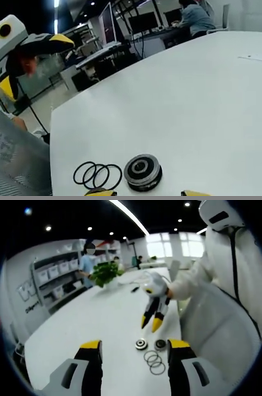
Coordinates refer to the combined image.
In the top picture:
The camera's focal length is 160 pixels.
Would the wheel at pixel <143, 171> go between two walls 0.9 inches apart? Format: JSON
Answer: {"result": false}
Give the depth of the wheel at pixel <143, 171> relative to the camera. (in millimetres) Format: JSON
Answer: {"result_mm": 159}
